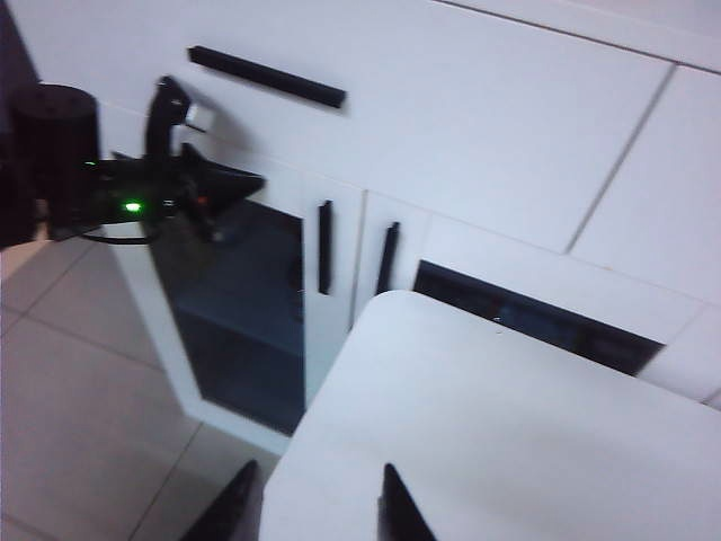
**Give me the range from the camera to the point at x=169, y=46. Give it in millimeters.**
Maybe 475 millimeters.

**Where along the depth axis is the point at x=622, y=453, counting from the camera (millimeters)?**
487 millimeters from the camera.

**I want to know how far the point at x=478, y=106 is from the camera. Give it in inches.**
Looks like 15.6 inches.

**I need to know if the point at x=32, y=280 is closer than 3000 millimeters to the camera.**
Yes.

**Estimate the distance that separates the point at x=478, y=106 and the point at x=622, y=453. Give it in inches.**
About 13.8 inches, straight-line.

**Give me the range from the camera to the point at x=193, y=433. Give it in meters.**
About 1.276 meters.

